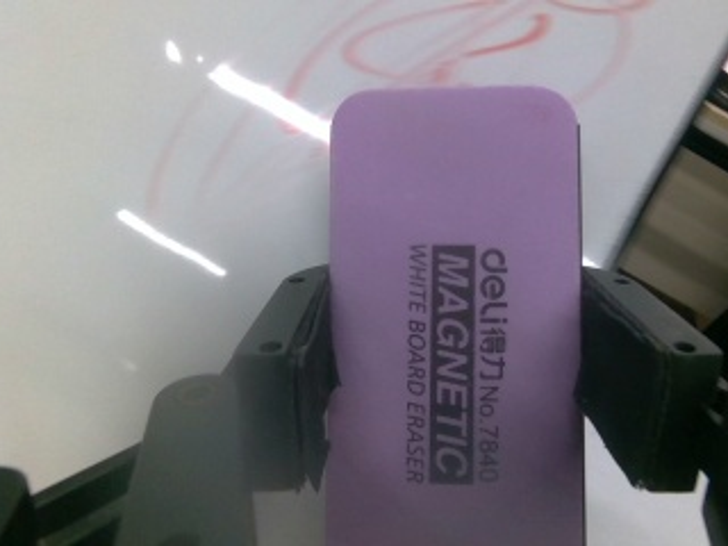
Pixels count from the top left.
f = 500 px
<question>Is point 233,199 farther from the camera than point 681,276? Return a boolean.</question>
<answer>False</answer>
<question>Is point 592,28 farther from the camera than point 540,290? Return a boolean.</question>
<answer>True</answer>
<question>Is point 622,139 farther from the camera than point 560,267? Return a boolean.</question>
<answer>True</answer>
